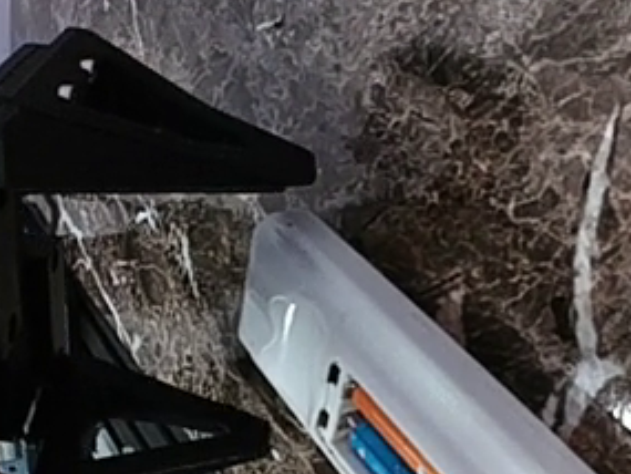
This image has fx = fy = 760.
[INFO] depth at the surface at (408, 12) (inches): 6.7
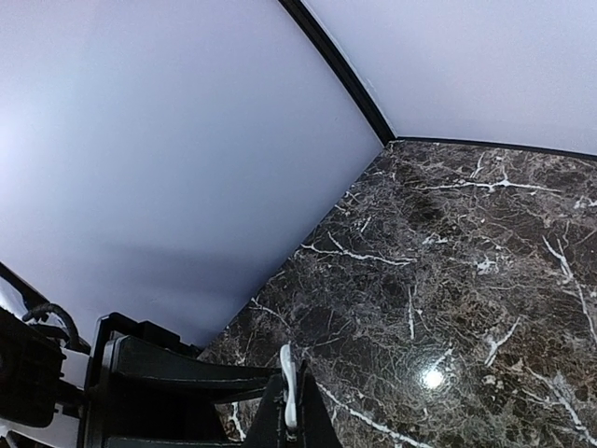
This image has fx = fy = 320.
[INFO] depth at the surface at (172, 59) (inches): 21.5
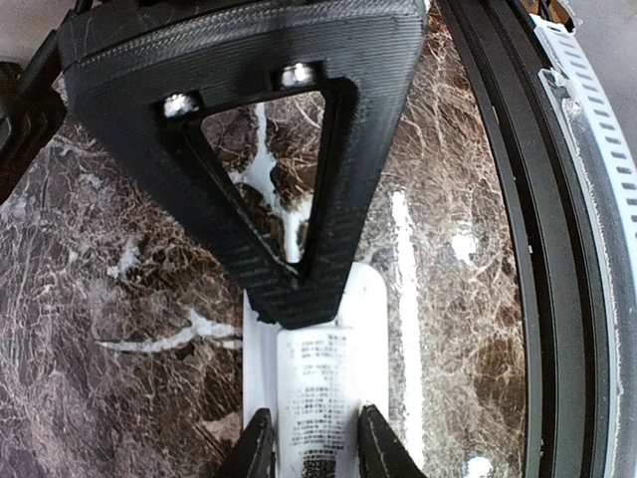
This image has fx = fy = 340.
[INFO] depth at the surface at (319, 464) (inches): 3.3
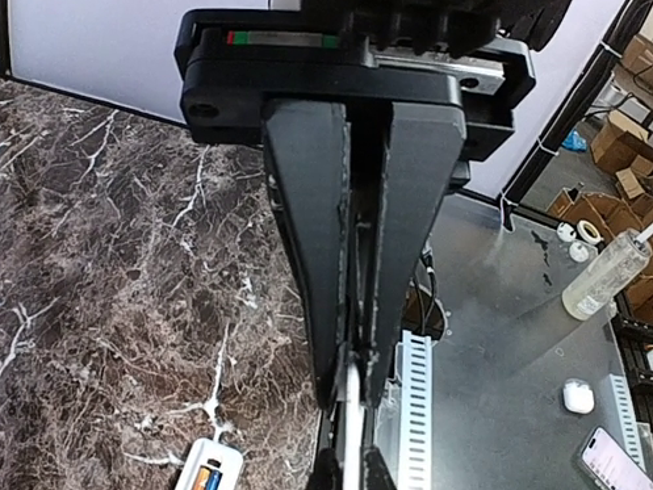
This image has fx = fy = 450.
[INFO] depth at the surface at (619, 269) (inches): 22.6
